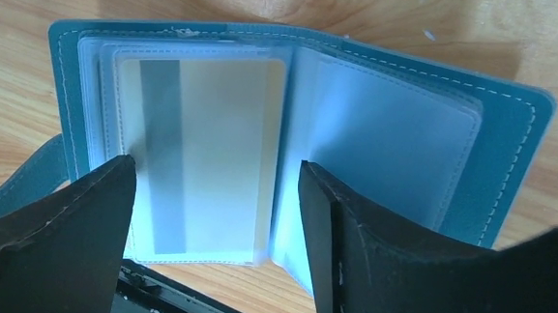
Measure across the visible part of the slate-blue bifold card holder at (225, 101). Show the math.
Physical span ≈ 13.7 cm
Opposite edges: (61, 119), (516, 193)
Span in the image = √((516 - 61)² + (193 - 119)²) = 461 px
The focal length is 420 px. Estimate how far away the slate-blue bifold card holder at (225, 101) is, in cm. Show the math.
Depth = focal length · physical span / span in the image = 420 · 13.7 / 461 = 12.5 cm
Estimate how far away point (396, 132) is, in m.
0.12
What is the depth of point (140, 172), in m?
0.14
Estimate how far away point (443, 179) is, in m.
0.11
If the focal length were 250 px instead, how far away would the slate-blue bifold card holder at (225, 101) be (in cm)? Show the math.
Depth = focal length · physical span / span in the image = 250 · 13.7 / 461 = 7.4 cm
